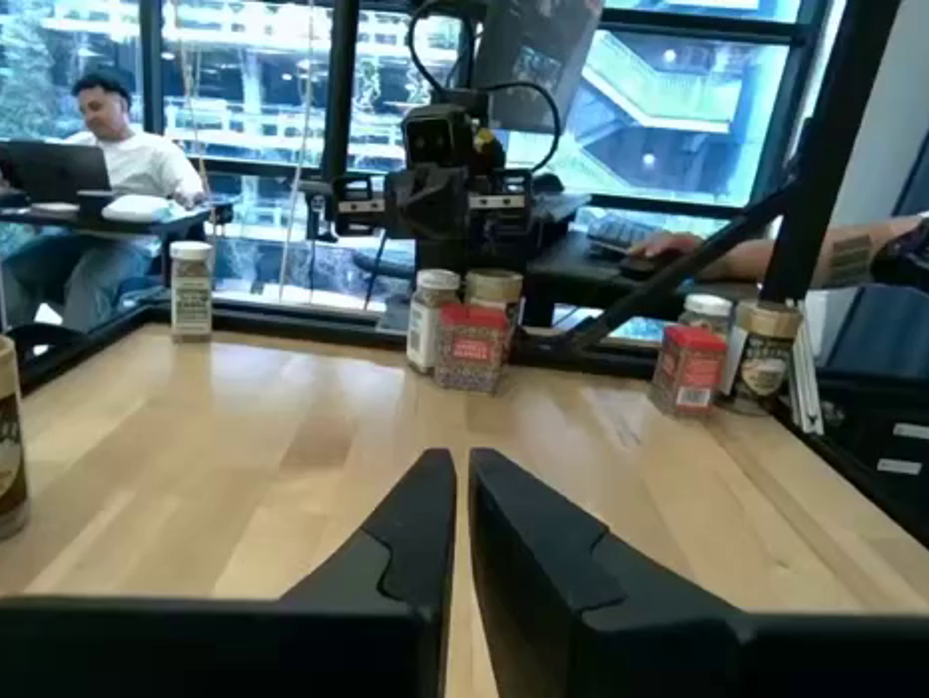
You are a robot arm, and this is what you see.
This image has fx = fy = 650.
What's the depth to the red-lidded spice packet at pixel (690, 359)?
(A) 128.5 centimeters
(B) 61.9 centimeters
(B)

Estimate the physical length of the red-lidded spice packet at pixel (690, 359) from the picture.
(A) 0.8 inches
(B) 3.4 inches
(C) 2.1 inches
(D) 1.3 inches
(B)

